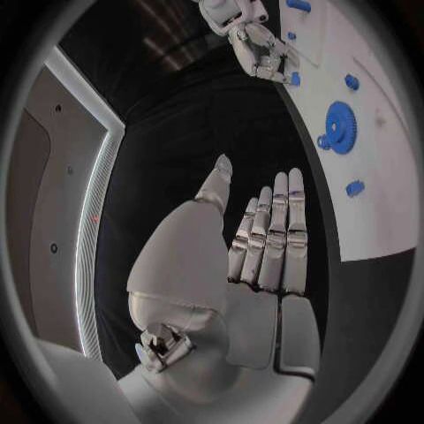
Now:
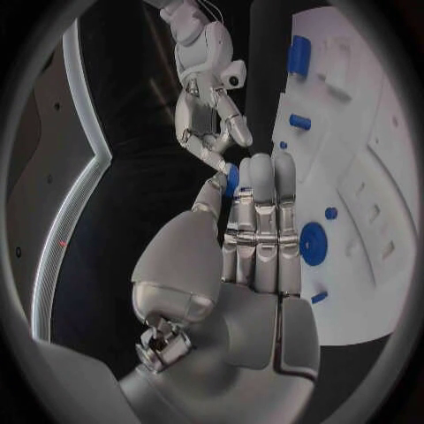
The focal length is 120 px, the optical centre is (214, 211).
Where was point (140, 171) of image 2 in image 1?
[155, 126]
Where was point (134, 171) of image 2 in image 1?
[149, 129]
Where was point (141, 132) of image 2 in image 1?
[148, 89]
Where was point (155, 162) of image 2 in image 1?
[167, 112]
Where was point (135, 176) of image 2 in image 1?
[151, 132]
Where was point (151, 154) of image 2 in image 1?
[162, 107]
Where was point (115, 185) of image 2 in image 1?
[133, 149]
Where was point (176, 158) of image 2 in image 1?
[188, 102]
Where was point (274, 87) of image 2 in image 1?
out of view
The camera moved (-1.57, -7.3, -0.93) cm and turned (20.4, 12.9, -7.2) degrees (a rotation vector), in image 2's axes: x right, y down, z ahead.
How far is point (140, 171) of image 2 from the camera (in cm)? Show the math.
Match in image 1: (155, 126)
Lens distortion: too large to triangulate
Estimated depth ≈ 108.3 cm
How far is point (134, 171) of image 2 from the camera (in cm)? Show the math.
Match in image 1: (149, 129)
Lens distortion: too large to triangulate
Estimated depth ≈ 109.8 cm
